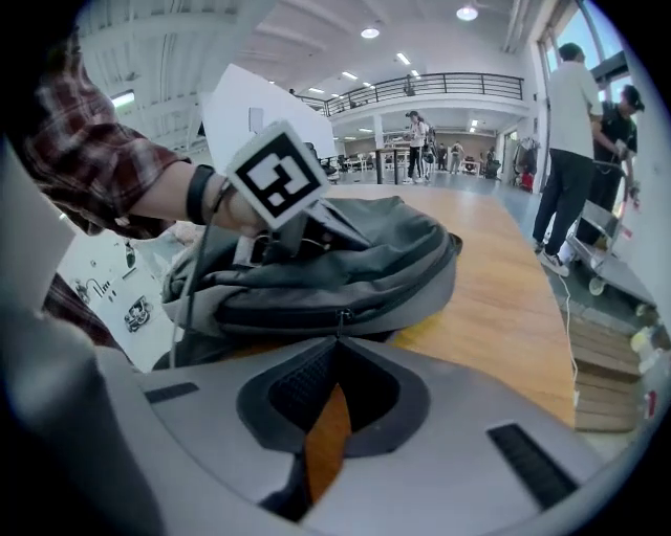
(1) Between point [252, 230] and point [301, 200], which is at greater depth?
Options: point [301, 200] | point [252, 230]
Solution: point [252, 230]
(2) how far away is point [287, 207] from the camera in this shot
Options: 12 centimeters | 7 centimeters
Solution: 12 centimeters
(3) Of point [290, 159] and point [281, 237], which one is farther from the camera?
Options: point [281, 237] | point [290, 159]
Solution: point [281, 237]
(4) Give me the range from the camera to point [320, 174].
Options: 24 centimeters | 11 centimeters
Solution: 11 centimeters
(5) what depth is point [280, 202] at
Options: 25 centimeters | 11 centimeters
Solution: 11 centimeters
(6) So how far is point [290, 159] from point [280, 202]?
Options: 3 centimeters | 2 centimeters
Solution: 3 centimeters
